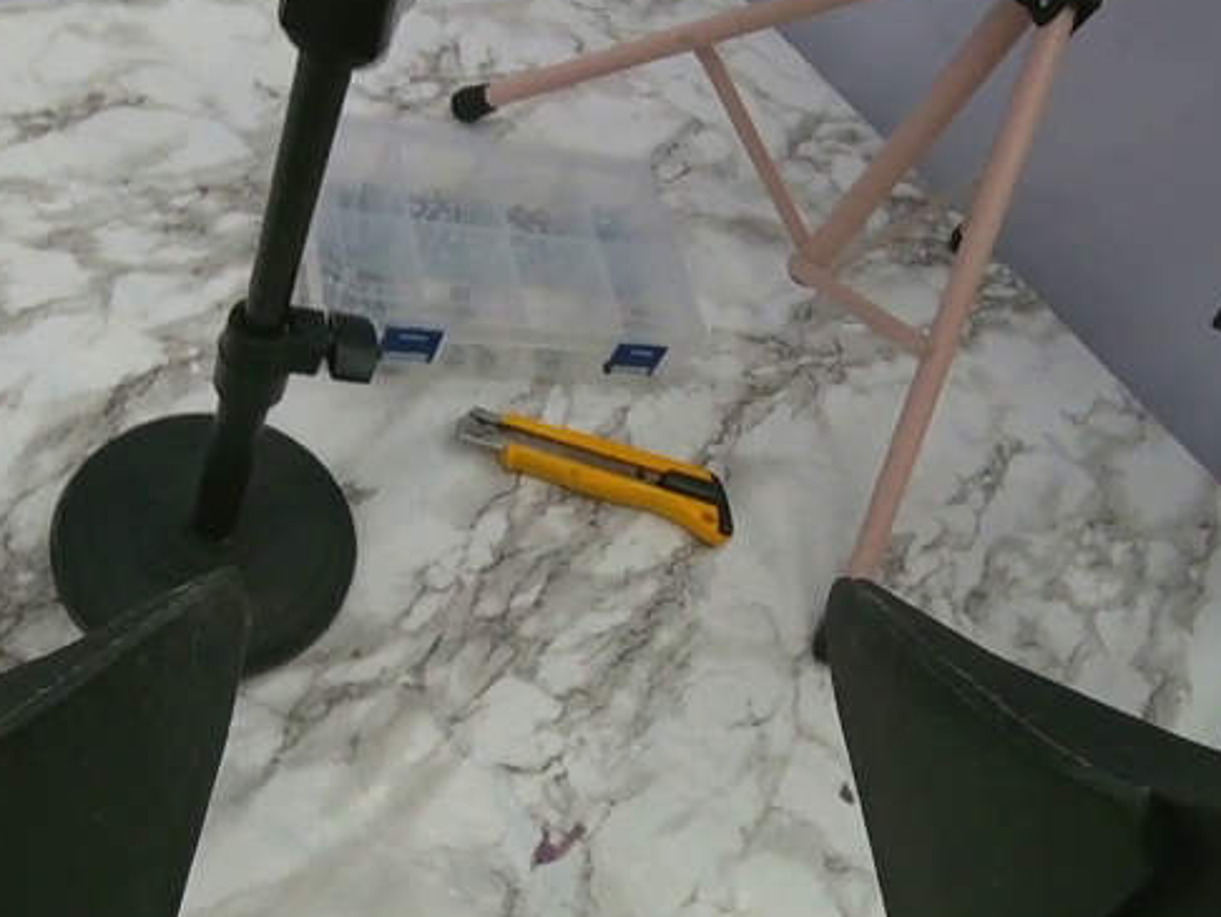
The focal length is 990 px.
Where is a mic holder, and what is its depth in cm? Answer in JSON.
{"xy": [187, 496], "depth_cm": 38.6}
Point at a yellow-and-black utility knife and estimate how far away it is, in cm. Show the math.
Location: (606, 471)
Endpoints: (464, 417), (730, 515)
Apparent size = √((730 - 464)² + (515 - 417)²) = 283 px
Real size ≈ 14.0 cm
Depth = focal length · real size / apparent size = 990 · 14.0 / 283 = 49.0 cm
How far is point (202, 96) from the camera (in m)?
0.527
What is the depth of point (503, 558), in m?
0.448
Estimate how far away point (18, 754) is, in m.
0.089
